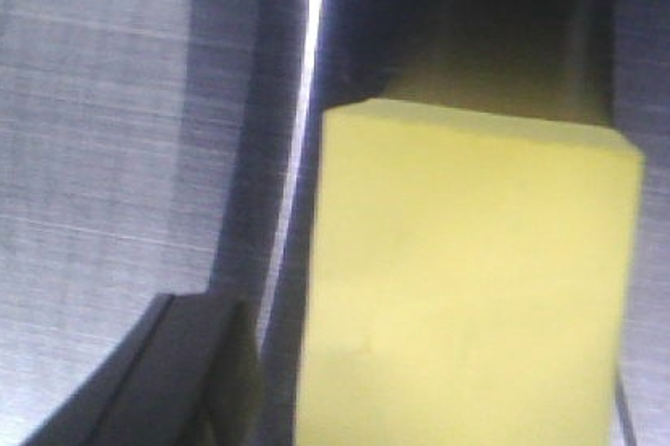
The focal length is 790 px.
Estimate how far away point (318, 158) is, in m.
0.202
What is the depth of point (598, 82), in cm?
19.4
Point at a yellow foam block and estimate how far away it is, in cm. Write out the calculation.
Location: (474, 232)
Endpoints: (311, 275), (620, 314)
Apparent size = sqrt((620 - 311)**2 + (314 - 275)**2) = 311 px
Physical size ~ 5.5 cm
Depth = focal length * physical size / apparent size = 790 * 5.5 / 311 = 14.0 cm
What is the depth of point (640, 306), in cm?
19.8
